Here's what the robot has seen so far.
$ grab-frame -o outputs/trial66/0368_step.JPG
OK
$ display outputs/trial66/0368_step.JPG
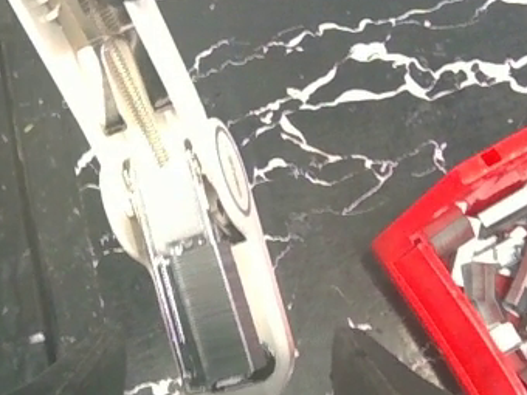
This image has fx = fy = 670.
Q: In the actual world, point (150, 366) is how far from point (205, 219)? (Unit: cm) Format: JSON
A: {"result_cm": 24.0}
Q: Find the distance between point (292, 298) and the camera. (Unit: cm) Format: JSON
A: {"result_cm": 36.2}
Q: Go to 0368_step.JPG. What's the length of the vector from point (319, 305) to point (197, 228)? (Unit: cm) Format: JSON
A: {"result_cm": 22.9}
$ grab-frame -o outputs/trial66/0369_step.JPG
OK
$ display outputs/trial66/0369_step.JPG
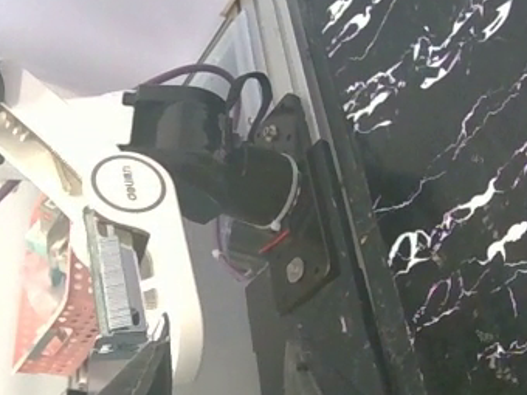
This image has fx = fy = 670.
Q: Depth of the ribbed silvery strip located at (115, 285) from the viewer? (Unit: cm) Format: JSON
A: {"result_cm": 17.0}
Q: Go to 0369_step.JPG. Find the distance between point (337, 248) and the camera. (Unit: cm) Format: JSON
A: {"result_cm": 49.7}
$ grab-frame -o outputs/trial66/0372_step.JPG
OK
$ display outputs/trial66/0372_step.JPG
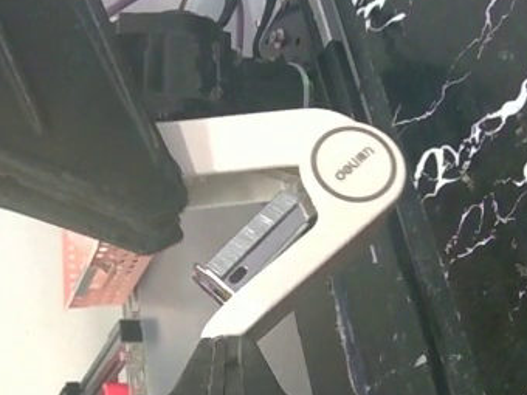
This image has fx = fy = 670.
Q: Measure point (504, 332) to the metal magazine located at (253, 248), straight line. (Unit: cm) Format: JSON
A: {"result_cm": 19.4}
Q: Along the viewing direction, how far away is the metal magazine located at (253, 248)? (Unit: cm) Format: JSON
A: {"result_cm": 17.3}
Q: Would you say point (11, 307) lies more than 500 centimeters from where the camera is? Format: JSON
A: {"result": false}
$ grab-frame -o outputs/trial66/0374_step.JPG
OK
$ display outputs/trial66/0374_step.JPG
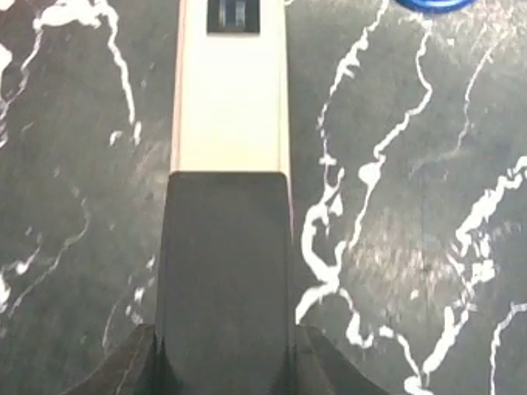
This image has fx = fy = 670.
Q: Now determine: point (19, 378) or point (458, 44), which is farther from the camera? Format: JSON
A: {"result": "point (19, 378)"}
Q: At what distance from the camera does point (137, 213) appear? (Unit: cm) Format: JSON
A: {"result_cm": 23.7}
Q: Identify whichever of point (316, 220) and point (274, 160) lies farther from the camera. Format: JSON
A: {"result": "point (316, 220)"}
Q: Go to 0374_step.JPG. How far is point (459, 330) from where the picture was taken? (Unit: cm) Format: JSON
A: {"result_cm": 24.3}
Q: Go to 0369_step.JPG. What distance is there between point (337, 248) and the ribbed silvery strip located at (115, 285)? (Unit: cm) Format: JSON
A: {"result_cm": 34.0}
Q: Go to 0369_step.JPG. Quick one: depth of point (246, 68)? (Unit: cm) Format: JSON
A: {"result_cm": 72.0}
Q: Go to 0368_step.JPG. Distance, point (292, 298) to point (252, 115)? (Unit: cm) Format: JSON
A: {"result_cm": 10.9}
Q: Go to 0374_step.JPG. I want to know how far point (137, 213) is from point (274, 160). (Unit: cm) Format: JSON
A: {"result_cm": 10.1}
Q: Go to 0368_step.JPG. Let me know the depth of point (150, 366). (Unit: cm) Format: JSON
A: {"result_cm": 35.9}
